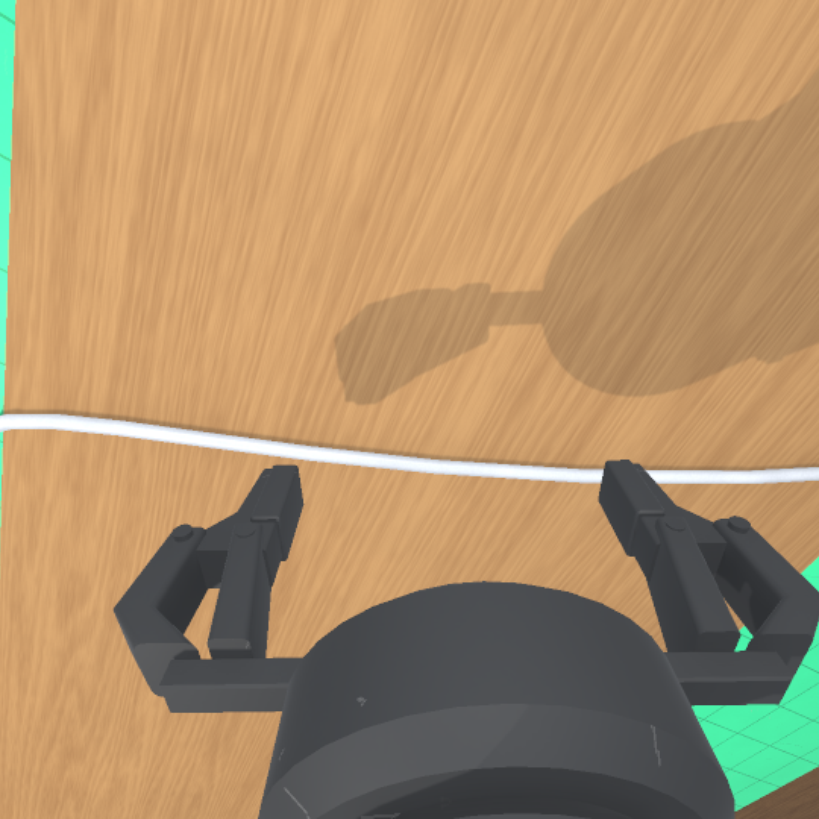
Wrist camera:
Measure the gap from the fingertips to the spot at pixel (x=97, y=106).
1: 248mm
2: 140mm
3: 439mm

2

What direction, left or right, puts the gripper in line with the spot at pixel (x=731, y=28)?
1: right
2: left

1

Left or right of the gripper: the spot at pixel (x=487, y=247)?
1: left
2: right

2

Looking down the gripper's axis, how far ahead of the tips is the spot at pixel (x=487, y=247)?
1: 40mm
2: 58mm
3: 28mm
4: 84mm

1

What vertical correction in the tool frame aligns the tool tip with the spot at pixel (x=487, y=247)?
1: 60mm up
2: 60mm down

1

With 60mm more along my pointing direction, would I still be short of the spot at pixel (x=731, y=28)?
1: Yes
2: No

2

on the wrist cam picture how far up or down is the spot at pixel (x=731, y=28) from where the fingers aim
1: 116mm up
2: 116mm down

1

